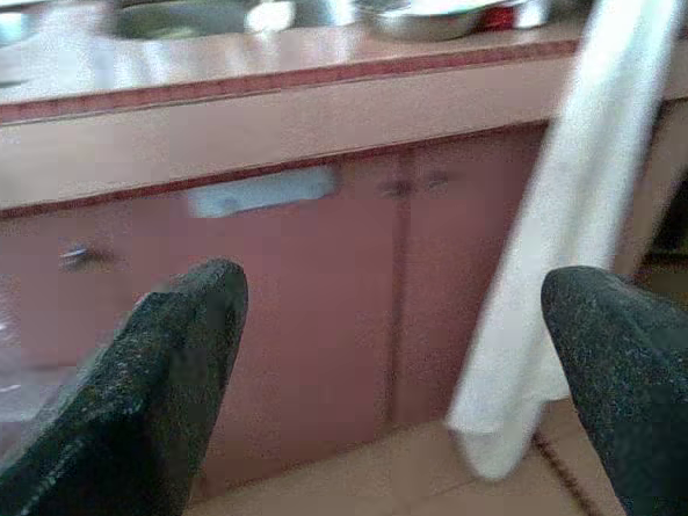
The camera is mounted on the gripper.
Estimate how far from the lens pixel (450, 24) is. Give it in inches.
17.4 in
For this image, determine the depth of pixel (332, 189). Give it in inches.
20.5 in
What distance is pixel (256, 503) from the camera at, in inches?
33.3 in
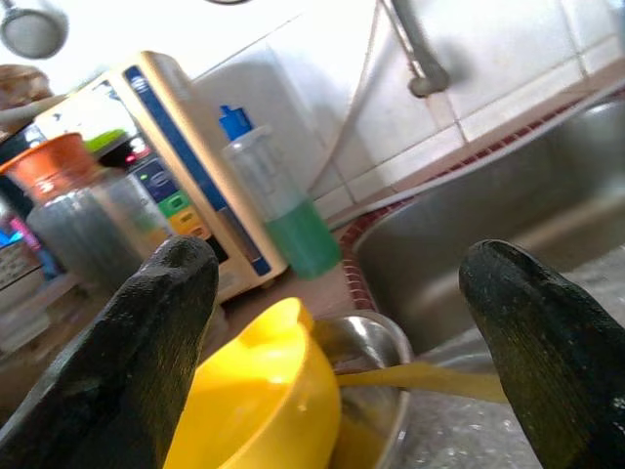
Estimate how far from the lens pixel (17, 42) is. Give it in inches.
19.6 in
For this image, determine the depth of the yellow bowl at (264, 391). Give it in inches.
8.9 in
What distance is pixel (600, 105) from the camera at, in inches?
18.7 in
